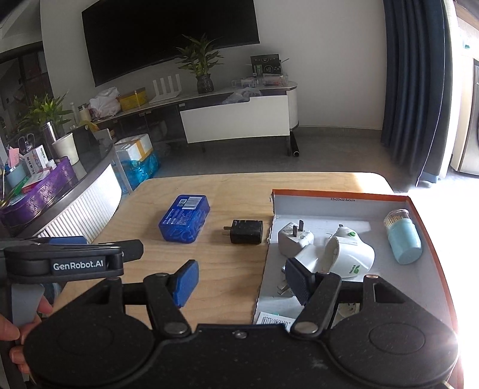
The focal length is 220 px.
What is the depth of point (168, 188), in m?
0.47
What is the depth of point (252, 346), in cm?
5.0
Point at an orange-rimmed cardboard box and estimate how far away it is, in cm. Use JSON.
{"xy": [338, 195], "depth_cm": 30.5}
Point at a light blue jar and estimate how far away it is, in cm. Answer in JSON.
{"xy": [404, 241], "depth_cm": 22.5}
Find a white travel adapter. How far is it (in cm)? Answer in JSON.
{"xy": [351, 258], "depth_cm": 21.5}
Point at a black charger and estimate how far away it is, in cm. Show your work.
Pixel: (246, 231)
Edge pixels: (229, 231), (263, 232)
Apparent size = √((263 − 229)² + (232 − 231)²) = 34 px
Actual size ≈ 4.6 cm
Depth = focal length × actual size / apparent size = 220 × 4.6 / 34 = 29.8 cm
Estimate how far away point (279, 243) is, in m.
0.28
